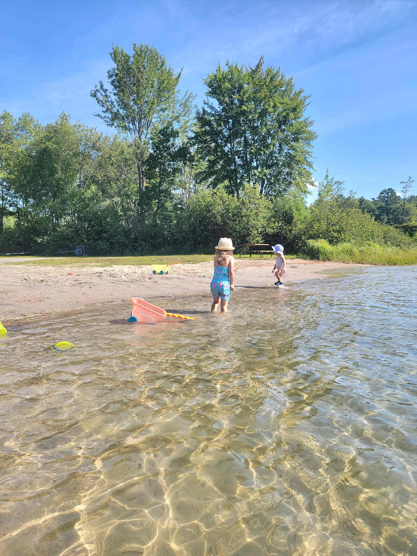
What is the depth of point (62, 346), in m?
5.707
